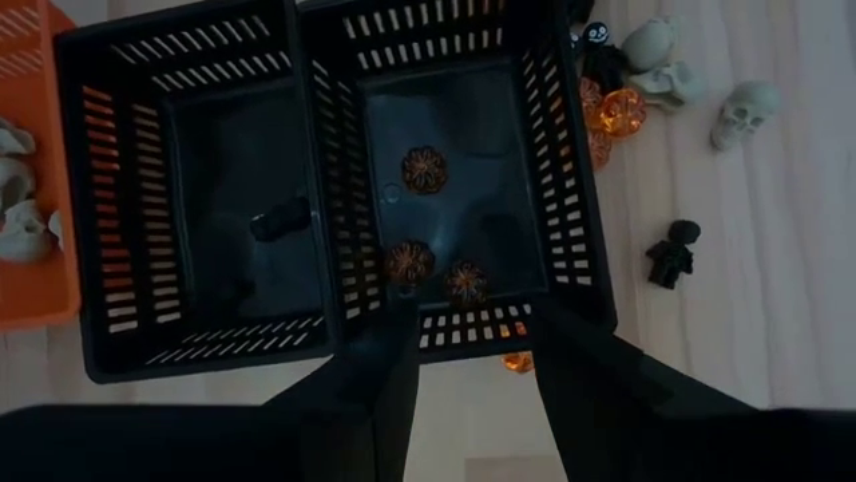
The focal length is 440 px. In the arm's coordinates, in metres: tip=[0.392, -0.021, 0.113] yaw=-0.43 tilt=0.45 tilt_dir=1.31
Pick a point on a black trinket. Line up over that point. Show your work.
Black trinket: at (280, 218)
Going straight down, the gripper lands at: (471, 299)
Offset right in the image ≈ -0.101 m
Offset up in the image ≈ 0.042 m
Image right, in the arm's axes = (cos(yaw), sin(yaw)) = (cos(-0.43), sin(-0.43)) = (0.909, -0.417)
Image up, in the arm's axes = (-sin(yaw), cos(yaw)) = (0.417, 0.909)
Move = offset right × image right + offset up × image up = -0.101 × (0.909, -0.417) + 0.042 × (0.417, 0.909) = (-0.074, 0.080) m
Goal = tip + move = (0.392, -0.021) + (-0.074, 0.080) = (0.318, 0.059) m
Length of the move = √((-0.074)² + 0.080²) = 0.109 m
Lined up to begin with (within 0.02 m)? 0.109 ≥ 0.02, so no
